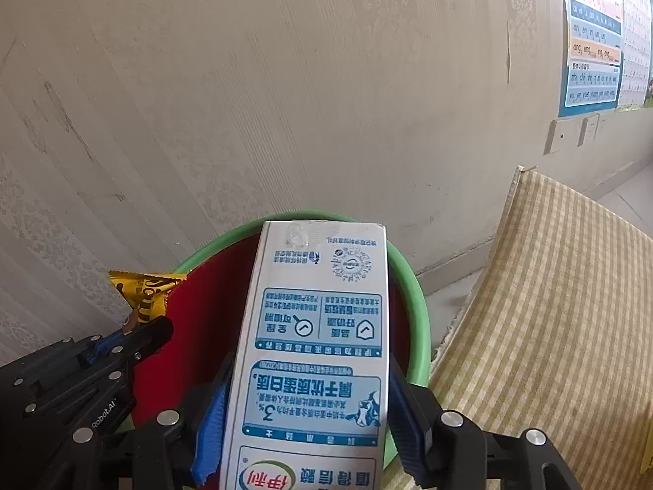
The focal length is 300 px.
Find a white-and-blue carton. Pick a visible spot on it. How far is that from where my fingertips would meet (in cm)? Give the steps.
Where the fingertips would meet: pixel (311, 369), depth ≈ 12.9 cm
White-and-blue carton: pixel (306, 415), depth ≈ 8.7 cm
Ahead = object depth - fingertip depth = 8.7 - 12.9 = -4.2 cm
Right of the fingertips ≈ -0.2 cm
Down from the fingertips ≈ 0.3 cm
Distance = sqrt(ahead^2 + right^2 + down^2) = sqrt((-4.2)^2 + (-0.2)^2 + 0.3^2) = 4.2 cm
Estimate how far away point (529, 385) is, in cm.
15.4
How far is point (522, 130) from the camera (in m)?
0.41
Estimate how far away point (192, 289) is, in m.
0.28
